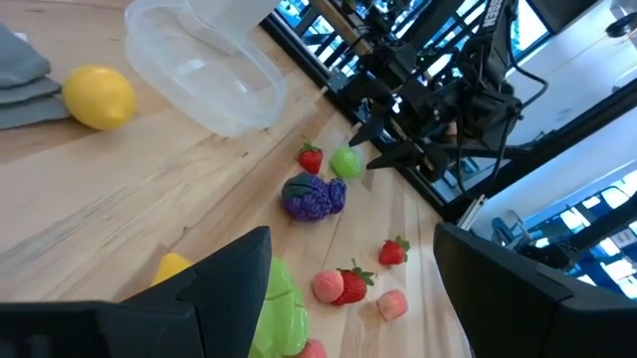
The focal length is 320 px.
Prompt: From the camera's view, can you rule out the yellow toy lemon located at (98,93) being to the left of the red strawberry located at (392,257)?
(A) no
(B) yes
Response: (A) no

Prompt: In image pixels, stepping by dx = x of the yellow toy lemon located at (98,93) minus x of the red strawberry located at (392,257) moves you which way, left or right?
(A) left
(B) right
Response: (A) left

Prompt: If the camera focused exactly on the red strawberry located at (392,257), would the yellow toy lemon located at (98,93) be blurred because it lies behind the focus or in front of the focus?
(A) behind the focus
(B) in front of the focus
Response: (B) in front of the focus

